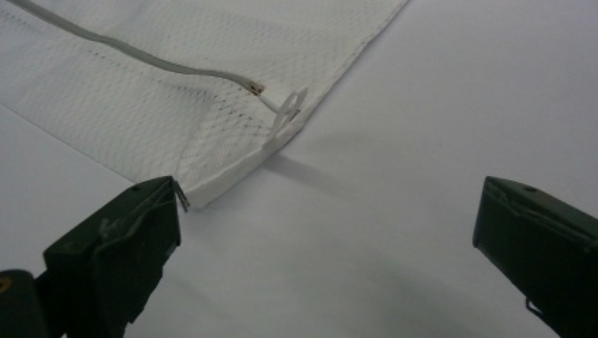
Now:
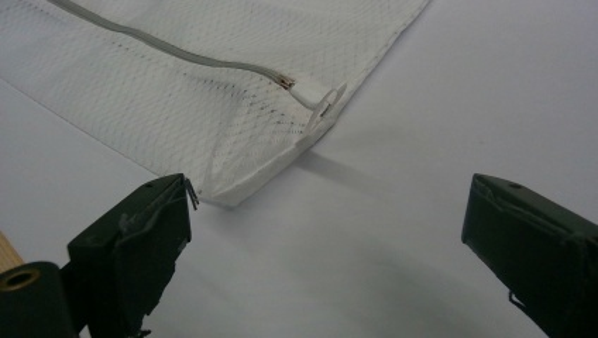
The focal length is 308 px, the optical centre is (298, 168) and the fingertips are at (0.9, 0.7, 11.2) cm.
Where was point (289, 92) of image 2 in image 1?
[259, 97]
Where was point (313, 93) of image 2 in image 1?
[281, 98]
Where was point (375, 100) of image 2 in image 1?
[343, 105]
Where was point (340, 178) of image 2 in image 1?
[310, 180]
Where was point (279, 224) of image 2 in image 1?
[250, 225]
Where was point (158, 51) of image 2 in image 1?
[134, 59]
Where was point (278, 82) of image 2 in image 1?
[248, 88]
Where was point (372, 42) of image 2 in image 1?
[341, 52]
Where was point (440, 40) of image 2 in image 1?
[406, 49]
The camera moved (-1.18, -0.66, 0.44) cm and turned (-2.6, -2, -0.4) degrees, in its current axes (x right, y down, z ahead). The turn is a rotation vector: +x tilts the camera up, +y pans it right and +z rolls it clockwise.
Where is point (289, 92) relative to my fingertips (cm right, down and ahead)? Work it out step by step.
Same point in image 1: (259, 97)
Lens distortion: small
With the camera's turn undone = (259, 97) rotated by (2.6, 2, 0.4) degrees = (270, 82)
Shift in x = 270 - 289 = -19 px
Pixels from centre = 270 - 298 = -28 px
Depth = (focal length * move right - pixels from centre * move ahead) / shift = (308 * (-1.18) - (-28) * 0.44) / (-19) = (-363.44 - (-12.32)) / (-19) = -351.12 / (-19) = 18.5 cm
Right of the camera = (x - centre x) * depth / focal length = (289 - 298) * 18.5 / 308 = -0.5 cm
Down from the camera = (y - centre y) * depth / focal length = (92 - 168) * 18.5 / 308 = -4.6 cm
Offset = (right, down, depth) - fingertips = (-0.5, -4.6, 18.5) - (0.9, 0.7, 11.2) = (-1.4, -5.3, 7.3) cm
Between the fingers? no
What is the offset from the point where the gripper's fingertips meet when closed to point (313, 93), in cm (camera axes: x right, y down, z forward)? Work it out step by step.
Same point in image 1: (281, 98)
Lens distortion: small
With the camera's turn undone = (281, 98) rotated by (2.6, 2, 0.4) degrees = (292, 83)
Shift in x = 292 - 313 = -21 px
Pixels from centre = 292 - 298 = -6 px
Depth = (focal length * move right - pixels from centre * move ahead) / shift = (308 * (-1.18) - (-6) * 0.44) / (-21) = (-363.44 - (-2.64)) / (-21) = -360.8 / (-21) = 17.2 cm
Right of the camera = (x - centre x) * depth / focal length = (313 - 298) * 17.2 / 308 = 0.8 cm
Down from the camera = (y - centre y) * depth / focal length = (93 - 168) * 17.2 / 308 = -4.2 cm
Offset = (right, down, depth) - fingertips = (0.8, -4.2, 17.2) - (0.9, 0.7, 11.2) = (-0.1, -4.9, 6.0) cm
Between the fingers? no
